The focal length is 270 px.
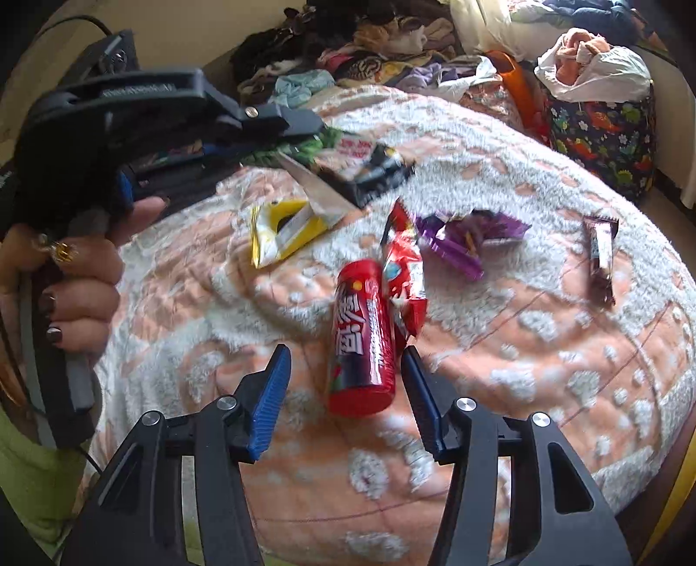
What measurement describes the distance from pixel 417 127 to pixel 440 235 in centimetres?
21.6

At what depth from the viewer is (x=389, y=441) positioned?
116 mm

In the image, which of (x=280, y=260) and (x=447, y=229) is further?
(x=280, y=260)

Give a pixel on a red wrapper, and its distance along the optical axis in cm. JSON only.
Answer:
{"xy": [407, 278], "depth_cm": 13.1}

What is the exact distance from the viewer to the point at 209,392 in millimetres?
179

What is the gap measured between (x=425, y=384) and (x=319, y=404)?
76mm

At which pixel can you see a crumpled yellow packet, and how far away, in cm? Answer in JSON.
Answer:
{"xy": [282, 233], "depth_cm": 22.4}

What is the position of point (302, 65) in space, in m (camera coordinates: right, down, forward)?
(-0.249, -1.256, 1.117)

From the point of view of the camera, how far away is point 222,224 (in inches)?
15.19

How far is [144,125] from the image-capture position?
0.064 meters

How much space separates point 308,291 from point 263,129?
0.118 meters

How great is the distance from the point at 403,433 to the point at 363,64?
5.355ft

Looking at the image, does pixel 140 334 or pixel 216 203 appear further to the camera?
pixel 216 203

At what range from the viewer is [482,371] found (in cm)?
11.7

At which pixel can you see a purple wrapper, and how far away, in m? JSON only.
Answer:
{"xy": [461, 239], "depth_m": 0.158}

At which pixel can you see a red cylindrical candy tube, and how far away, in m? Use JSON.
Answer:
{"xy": [363, 335], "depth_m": 0.121}

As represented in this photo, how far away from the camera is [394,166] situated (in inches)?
3.91

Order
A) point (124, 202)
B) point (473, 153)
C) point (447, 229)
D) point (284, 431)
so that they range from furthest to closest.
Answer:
point (473, 153)
point (447, 229)
point (284, 431)
point (124, 202)

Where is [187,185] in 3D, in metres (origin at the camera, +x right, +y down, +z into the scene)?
(-0.092, -0.058, 0.127)

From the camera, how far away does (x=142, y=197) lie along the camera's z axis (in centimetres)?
11.1

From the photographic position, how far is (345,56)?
3.590ft

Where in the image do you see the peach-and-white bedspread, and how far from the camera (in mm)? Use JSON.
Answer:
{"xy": [522, 348], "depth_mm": 119}

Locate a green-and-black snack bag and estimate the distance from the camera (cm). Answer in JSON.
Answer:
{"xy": [361, 161], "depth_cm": 10.0}
